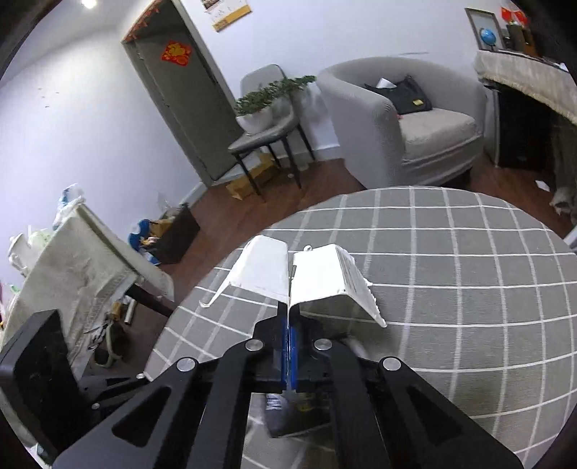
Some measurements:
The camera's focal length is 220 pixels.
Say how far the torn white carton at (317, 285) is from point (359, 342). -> Straight line: 7.1 centimeters.
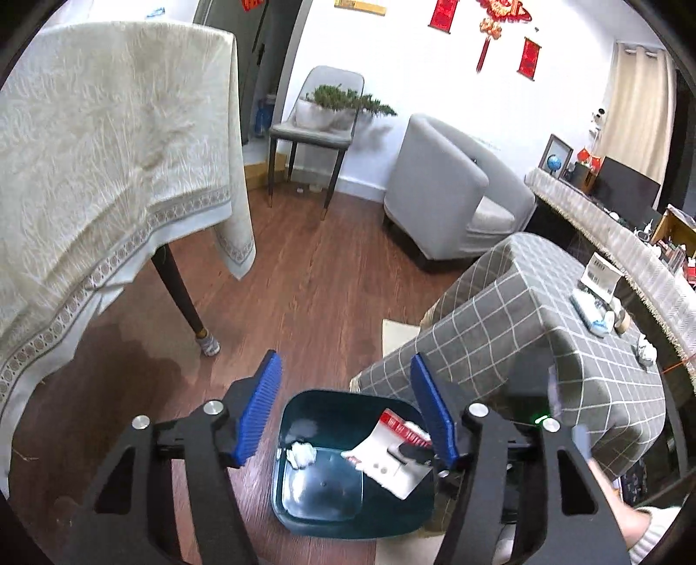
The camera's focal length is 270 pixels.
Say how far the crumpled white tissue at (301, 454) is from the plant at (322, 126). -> Straight line: 138.0 centimeters.
